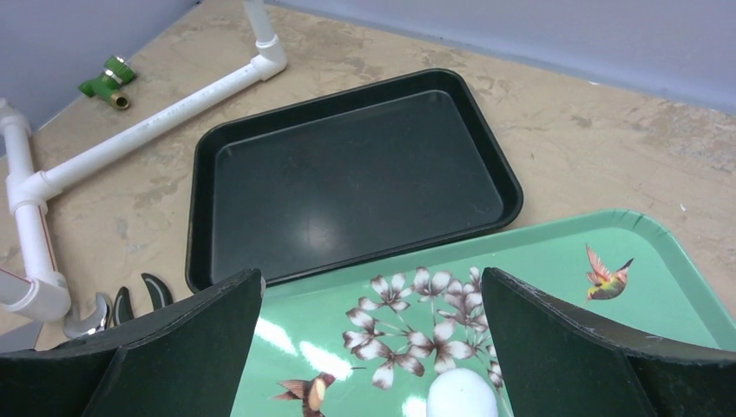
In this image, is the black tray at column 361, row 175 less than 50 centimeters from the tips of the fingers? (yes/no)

yes

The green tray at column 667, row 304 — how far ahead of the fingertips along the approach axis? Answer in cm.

around 7 centimeters

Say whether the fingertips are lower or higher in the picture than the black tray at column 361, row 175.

lower

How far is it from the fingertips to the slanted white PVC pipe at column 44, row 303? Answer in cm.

around 40 centimeters

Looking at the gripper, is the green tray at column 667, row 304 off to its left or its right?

right

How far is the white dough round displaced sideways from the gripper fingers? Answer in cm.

right 7 centimeters

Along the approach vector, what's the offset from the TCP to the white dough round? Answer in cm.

around 1 centimeter

